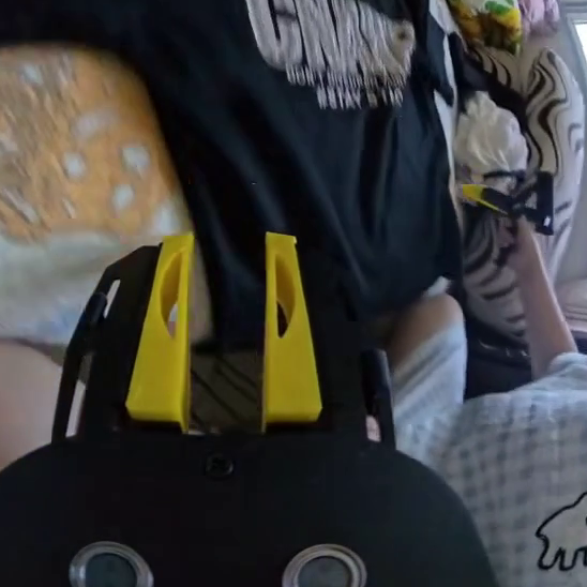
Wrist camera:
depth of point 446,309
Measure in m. 0.653 m.
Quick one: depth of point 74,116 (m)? 0.120 m.
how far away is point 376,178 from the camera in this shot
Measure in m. 0.350 m.
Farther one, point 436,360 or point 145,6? Point 436,360.
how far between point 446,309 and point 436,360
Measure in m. 0.162 m.
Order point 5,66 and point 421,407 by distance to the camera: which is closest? Point 5,66.
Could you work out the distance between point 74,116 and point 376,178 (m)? 0.327 m.
